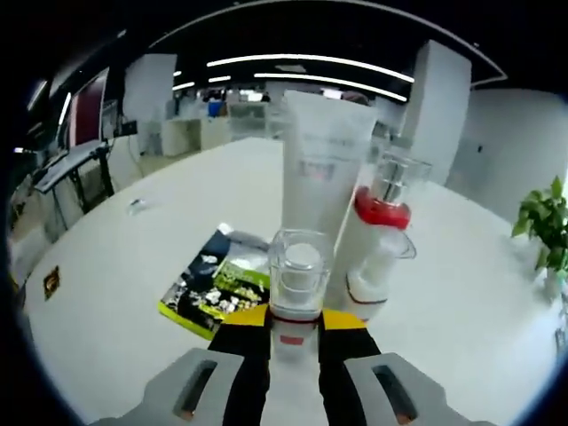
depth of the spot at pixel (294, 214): 128 mm
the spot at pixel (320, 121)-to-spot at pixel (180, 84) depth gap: 2950 mm
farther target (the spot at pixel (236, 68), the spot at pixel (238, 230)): the spot at pixel (236, 68)
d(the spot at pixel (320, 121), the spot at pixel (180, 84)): 5284 mm
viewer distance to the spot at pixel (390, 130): 3208 mm
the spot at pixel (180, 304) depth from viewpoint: 157 mm
